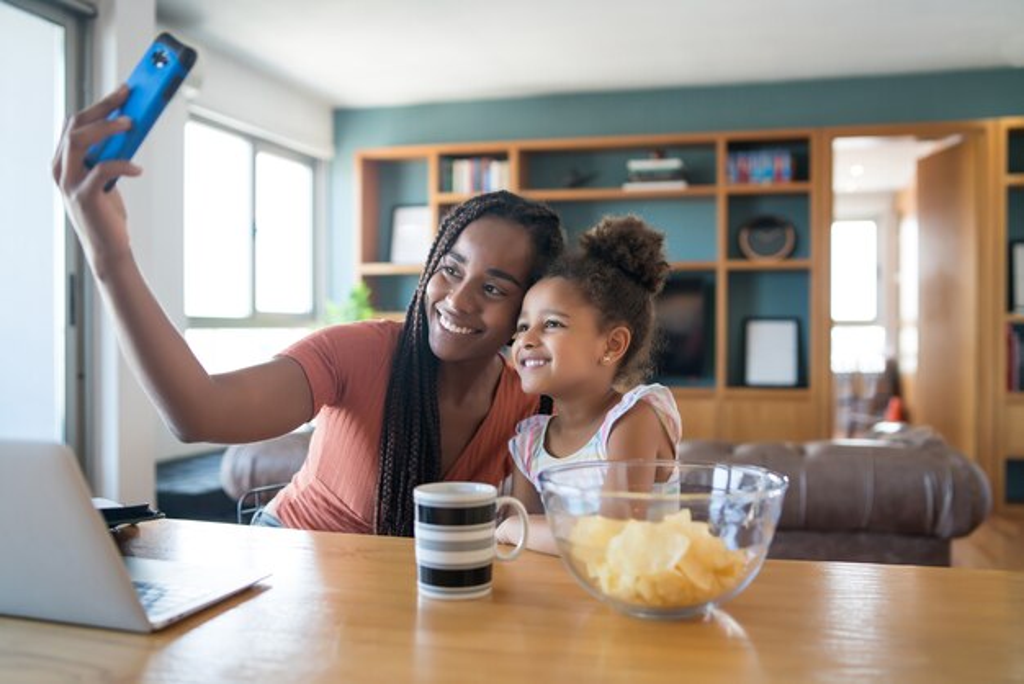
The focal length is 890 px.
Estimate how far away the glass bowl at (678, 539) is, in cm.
80.3
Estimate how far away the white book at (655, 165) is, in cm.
567.2
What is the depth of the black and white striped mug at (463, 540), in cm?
87.9
